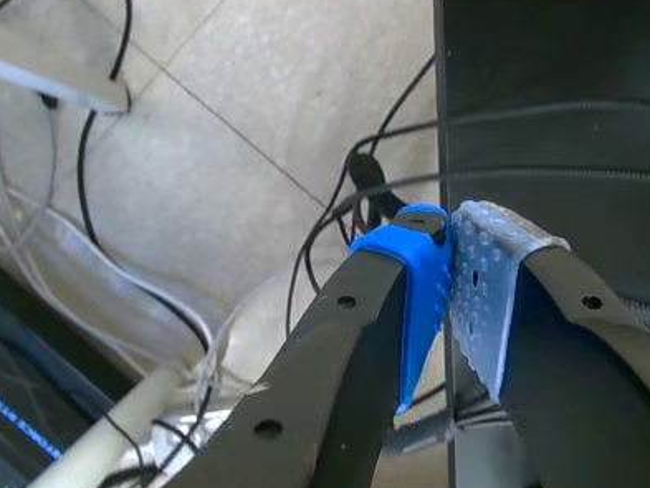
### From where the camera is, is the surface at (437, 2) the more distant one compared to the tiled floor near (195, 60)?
No.

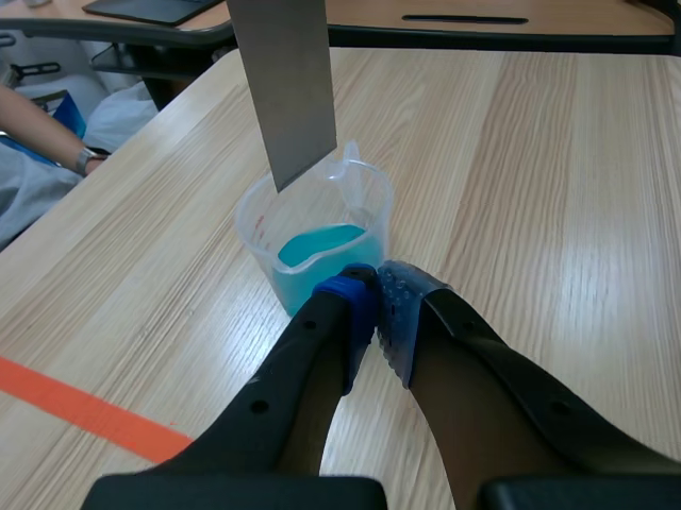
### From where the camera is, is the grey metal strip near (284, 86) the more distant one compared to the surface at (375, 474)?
No.

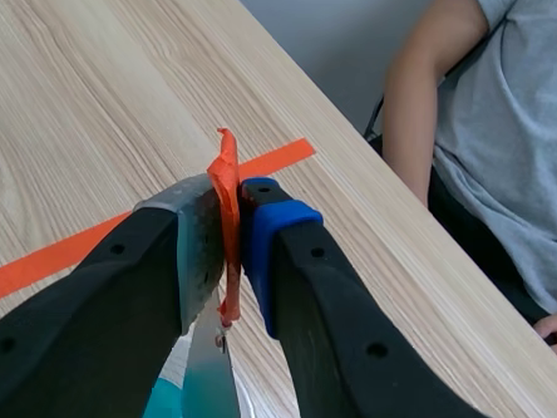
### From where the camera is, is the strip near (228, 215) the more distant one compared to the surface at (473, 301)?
No.

